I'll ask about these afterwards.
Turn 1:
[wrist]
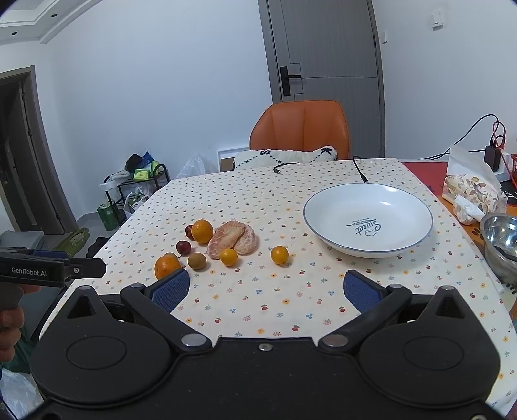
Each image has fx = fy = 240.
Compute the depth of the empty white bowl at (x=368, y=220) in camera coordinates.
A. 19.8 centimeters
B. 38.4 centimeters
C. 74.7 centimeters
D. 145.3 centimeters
B
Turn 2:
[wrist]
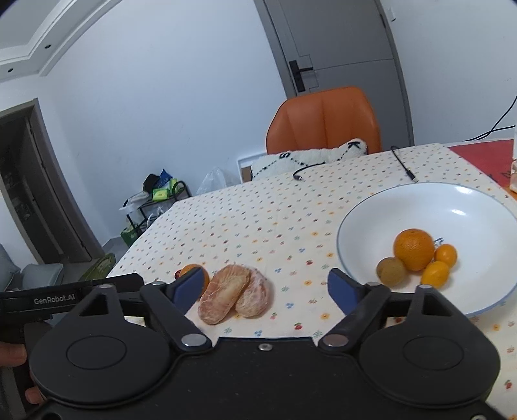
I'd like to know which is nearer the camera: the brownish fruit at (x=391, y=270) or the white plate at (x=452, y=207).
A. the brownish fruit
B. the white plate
A
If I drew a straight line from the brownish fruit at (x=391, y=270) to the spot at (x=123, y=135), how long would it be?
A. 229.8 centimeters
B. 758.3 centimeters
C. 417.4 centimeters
A
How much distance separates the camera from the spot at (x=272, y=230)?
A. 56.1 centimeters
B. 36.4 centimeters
B
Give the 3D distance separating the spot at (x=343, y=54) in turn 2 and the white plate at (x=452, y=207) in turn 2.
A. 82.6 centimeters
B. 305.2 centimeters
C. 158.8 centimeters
C
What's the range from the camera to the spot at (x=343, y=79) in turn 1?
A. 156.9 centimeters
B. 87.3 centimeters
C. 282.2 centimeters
A
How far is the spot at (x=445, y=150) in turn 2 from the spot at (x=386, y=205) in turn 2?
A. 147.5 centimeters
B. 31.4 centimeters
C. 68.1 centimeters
B
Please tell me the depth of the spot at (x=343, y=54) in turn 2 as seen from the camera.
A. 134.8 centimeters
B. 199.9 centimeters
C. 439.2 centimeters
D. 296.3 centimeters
A
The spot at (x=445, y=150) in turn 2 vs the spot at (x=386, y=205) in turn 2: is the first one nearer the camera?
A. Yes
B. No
B
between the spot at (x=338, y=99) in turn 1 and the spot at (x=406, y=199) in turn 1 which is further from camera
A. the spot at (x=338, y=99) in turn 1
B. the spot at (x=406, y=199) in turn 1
A
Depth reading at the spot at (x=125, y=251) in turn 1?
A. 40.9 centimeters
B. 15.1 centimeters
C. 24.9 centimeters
A
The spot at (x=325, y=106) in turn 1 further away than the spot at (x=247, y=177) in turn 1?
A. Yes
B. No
A
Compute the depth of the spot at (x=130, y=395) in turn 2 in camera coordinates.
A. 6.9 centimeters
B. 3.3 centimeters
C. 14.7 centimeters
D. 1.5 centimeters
B
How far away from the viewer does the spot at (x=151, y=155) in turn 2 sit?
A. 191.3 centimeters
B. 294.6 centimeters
A
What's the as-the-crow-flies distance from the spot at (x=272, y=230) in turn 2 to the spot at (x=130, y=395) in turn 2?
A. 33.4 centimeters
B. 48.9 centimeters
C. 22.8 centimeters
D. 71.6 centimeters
A
